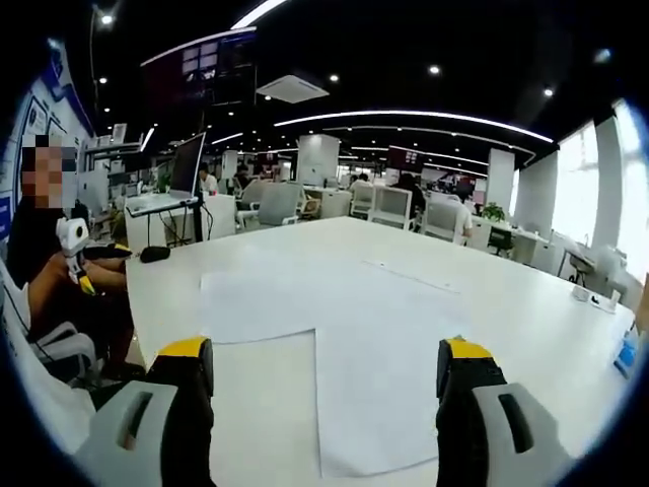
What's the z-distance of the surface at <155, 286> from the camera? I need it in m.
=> Roughly 0.35 m
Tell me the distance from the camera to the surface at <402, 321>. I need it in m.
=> Roughly 0.35 m
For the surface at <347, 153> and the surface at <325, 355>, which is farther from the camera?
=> The surface at <347, 153>
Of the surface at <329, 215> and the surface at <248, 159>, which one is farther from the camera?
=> The surface at <248, 159>
